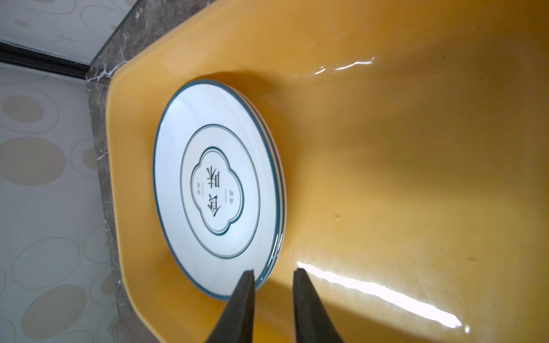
Relative to the camera, the spot at <486, 73> sits at a depth of 9.7 cm.
The direct distance between the spot at <58, 133> and the spot at <216, 185> works out to 56.1 cm.
The distance between the lens and the spot at <298, 186> is 16.5 cm.
Seen from the camera, the spot at <58, 133> lies at a depth of 47.9 cm.
